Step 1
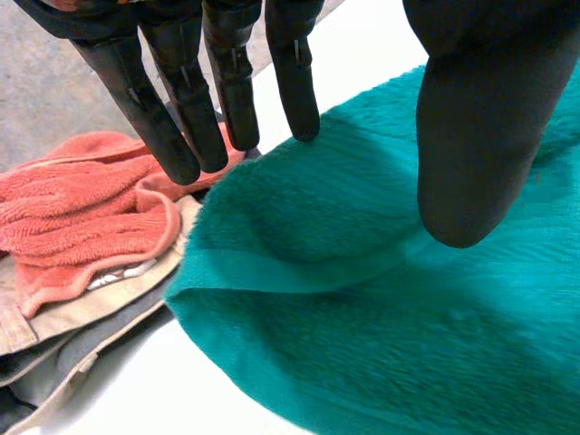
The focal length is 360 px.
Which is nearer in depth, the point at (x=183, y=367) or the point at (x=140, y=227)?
point at (x=183, y=367)
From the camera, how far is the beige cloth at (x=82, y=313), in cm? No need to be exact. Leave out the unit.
25
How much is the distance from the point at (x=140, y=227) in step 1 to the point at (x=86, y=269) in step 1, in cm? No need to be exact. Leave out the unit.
5
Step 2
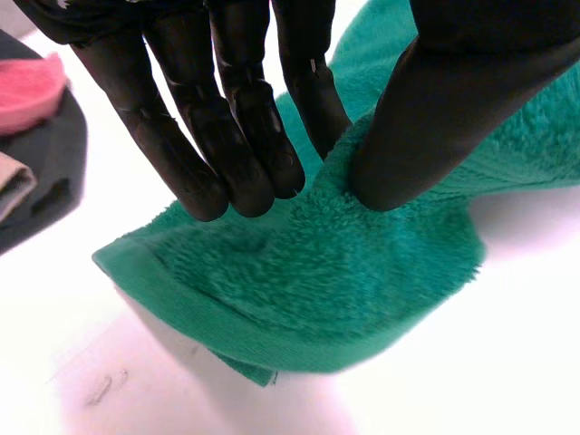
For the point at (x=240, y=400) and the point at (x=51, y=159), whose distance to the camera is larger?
point at (x=51, y=159)
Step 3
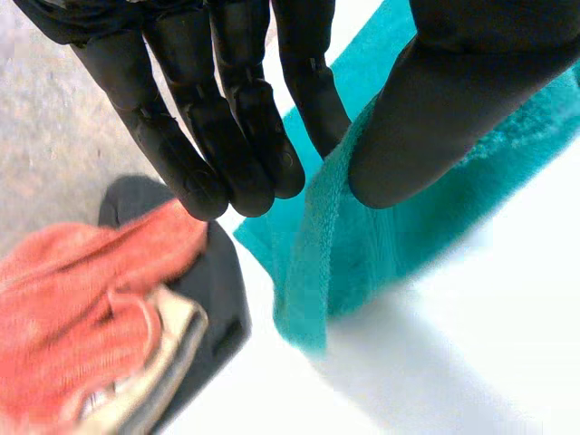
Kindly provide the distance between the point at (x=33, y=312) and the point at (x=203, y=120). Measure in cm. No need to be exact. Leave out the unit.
25
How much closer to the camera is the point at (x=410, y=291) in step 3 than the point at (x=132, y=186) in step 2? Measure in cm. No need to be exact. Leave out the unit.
5
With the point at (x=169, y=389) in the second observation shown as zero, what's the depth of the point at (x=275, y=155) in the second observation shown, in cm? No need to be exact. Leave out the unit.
-6
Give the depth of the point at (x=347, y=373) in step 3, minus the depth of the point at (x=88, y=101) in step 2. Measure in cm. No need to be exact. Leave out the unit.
-13
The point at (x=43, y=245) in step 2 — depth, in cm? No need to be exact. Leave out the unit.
26
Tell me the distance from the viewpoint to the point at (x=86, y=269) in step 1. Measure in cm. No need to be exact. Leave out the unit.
27
